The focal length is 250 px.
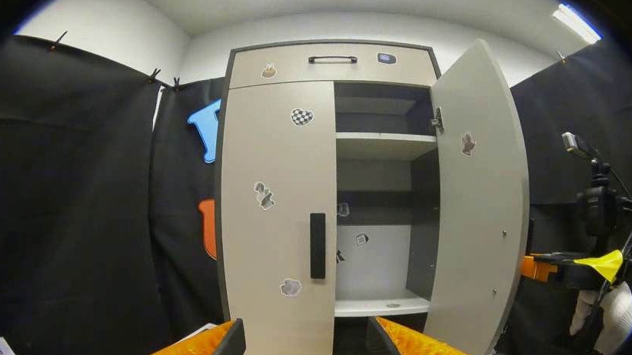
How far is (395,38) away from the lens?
146.7 cm

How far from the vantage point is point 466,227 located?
0.362 meters

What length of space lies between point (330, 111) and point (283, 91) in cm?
12.1

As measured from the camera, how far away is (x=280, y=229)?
478mm

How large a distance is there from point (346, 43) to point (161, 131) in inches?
36.40

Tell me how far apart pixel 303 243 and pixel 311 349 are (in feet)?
0.983

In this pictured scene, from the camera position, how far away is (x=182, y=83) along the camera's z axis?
1169mm

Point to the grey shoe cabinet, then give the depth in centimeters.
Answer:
(330,63), 52.9 centimeters

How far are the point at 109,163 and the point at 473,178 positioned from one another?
1.119 meters

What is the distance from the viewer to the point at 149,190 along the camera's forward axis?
3.071 ft

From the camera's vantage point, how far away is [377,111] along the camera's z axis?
73.9cm

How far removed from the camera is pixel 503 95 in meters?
0.244

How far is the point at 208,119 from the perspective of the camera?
1028 millimetres

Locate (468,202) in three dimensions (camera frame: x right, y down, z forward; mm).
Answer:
(260, 38, 360)

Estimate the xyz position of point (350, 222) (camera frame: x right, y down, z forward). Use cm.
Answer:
(10.8, 15.9, 75.5)

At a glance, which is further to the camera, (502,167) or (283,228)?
(283,228)

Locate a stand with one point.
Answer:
(596,197)

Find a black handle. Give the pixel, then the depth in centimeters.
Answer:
[317, 245], 44.4 centimeters

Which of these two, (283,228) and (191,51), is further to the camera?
(191,51)

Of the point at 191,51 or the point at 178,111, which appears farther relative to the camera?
the point at 191,51
